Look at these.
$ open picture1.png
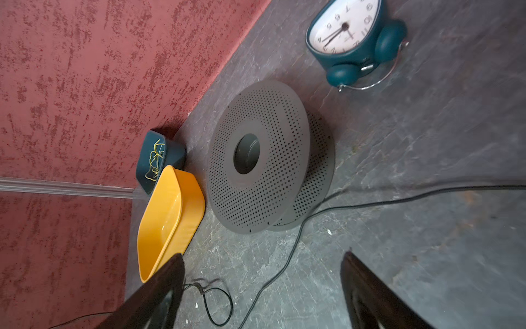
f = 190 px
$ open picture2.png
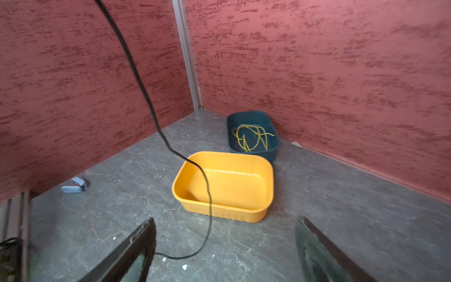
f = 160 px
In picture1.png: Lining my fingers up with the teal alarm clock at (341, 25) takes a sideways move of 0.095 meters right.
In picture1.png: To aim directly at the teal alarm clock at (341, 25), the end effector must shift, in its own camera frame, up.
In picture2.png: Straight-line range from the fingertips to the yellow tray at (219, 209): 0.273 meters.
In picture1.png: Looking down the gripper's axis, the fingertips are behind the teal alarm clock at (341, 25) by 0.186 meters.
